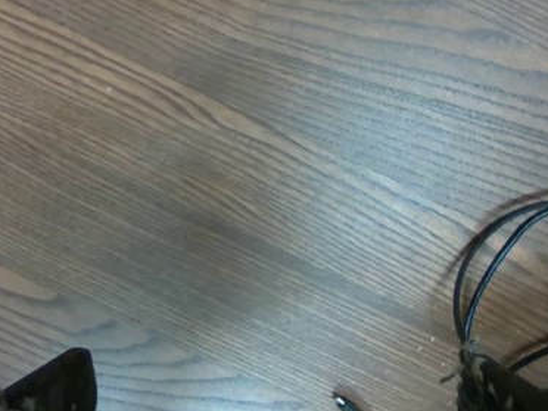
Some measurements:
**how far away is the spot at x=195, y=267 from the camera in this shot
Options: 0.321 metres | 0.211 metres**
0.321 metres

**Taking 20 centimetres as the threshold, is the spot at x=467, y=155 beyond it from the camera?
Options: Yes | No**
Yes

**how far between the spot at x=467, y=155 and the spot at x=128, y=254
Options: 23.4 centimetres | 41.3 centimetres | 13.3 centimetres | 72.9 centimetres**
23.4 centimetres

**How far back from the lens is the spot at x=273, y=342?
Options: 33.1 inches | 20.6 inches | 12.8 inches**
12.8 inches

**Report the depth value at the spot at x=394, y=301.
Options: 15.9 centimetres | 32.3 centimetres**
32.3 centimetres

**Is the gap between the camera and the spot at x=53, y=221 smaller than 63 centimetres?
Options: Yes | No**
Yes

